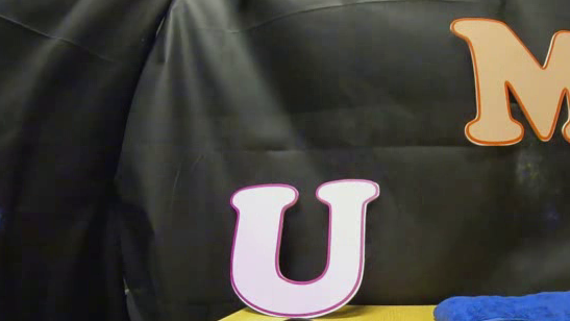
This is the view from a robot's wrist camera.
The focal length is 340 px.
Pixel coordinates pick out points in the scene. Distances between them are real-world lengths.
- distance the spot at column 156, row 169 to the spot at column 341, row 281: 51 centimeters.
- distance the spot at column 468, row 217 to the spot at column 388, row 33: 50 centimeters.
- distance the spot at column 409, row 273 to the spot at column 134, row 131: 75 centimeters.
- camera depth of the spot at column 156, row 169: 76 centimeters.
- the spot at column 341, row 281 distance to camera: 59 centimeters.
